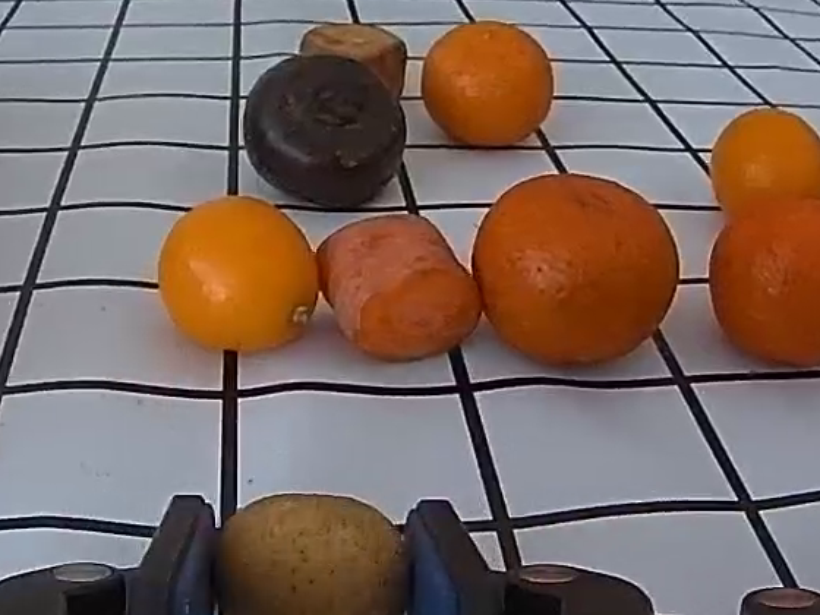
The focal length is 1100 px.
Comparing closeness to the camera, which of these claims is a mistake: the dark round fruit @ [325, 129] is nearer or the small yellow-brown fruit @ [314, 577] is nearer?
the dark round fruit is nearer
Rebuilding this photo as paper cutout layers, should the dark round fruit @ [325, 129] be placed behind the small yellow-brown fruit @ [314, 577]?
yes
